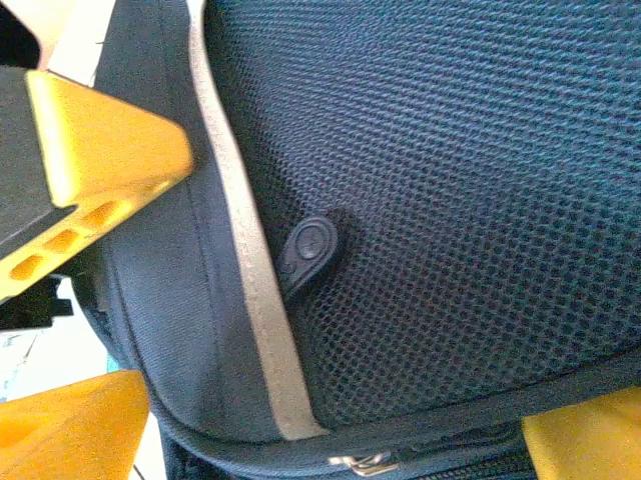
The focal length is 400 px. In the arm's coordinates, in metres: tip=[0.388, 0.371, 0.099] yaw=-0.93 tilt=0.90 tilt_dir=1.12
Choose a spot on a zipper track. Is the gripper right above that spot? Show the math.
Zipper track: at (491, 465)
Going straight down, the gripper lands at: (329, 390)
Error right in the image ≈ 0.031 m
Error up in the image ≈ -0.017 m
Image right, in the arm's axes = (cos(yaw), sin(yaw)) = (cos(-0.93), sin(-0.93)) = (0.598, -0.802)
Image up, in the arm's axes = (-sin(yaw), cos(yaw)) = (0.802, 0.598)
Move = error right × image right + error up × image up = 0.031 × (0.598, -0.802) + (-0.017) × (0.802, 0.598) = (0.005, -0.035) m
Target = tip + move = (0.388, 0.371) + (0.005, -0.035) = (0.393, 0.336) m
Length of the move = √(0.005² + (-0.035)²) = 0.035 m
Lined up (within 0.02 m)? 0.035 ≥ 0.02, so no
